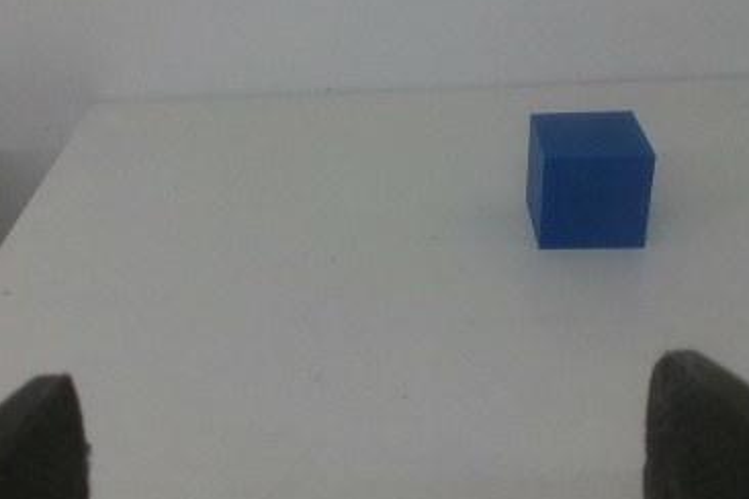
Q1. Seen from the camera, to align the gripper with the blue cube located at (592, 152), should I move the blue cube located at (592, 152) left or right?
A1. left

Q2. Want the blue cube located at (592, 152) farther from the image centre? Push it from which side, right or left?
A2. left

